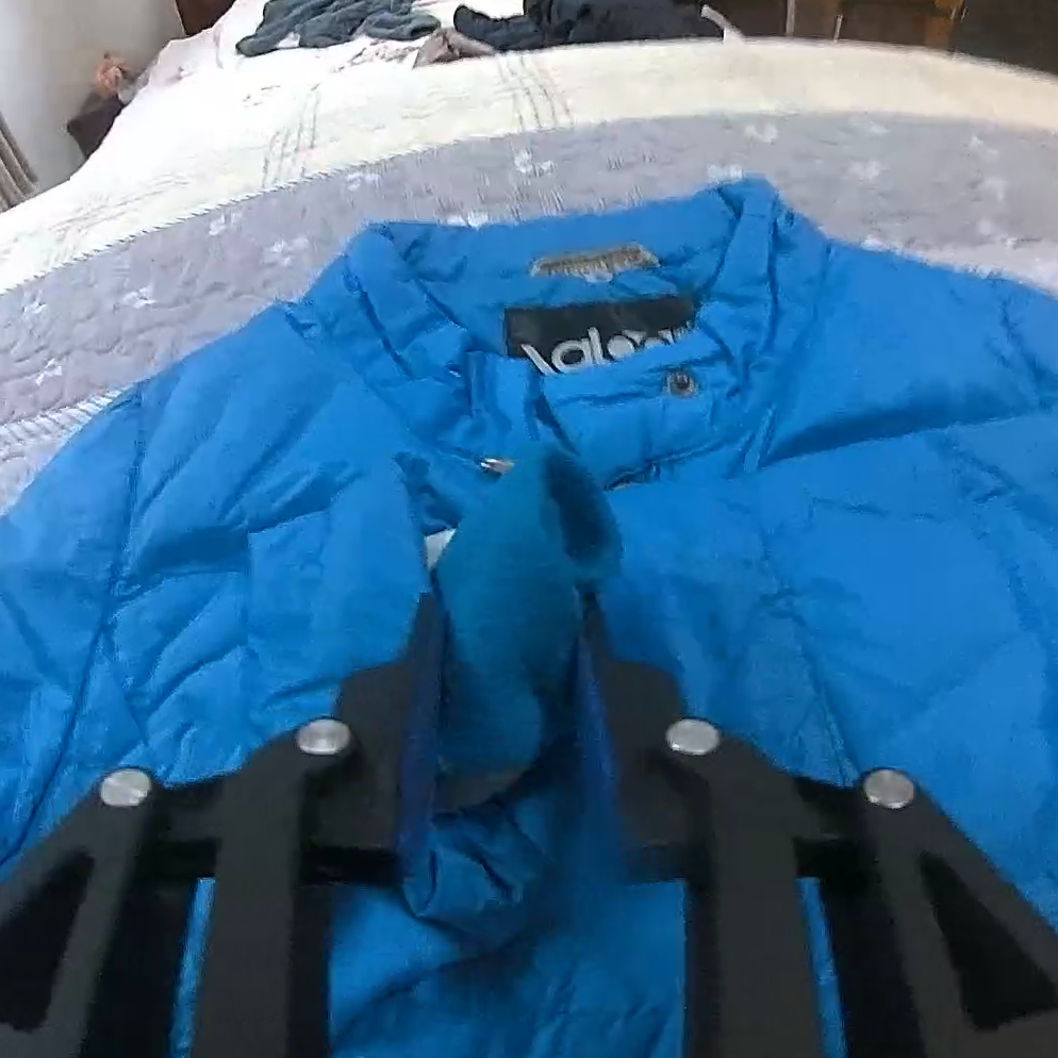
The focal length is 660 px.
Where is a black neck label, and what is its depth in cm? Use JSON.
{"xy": [598, 341], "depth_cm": 21.6}
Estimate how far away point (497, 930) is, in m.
0.11
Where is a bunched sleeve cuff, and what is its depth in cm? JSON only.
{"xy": [516, 580], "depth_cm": 11.7}
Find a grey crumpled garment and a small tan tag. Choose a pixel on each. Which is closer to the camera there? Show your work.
Grey crumpled garment: at (346, 0), depth ~ 159.9 cm
Small tan tag: at (596, 261), depth ~ 24.2 cm
Comparison: 24.2 < 159.9
Closer: small tan tag
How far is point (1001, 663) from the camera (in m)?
0.13
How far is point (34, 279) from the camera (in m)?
0.34
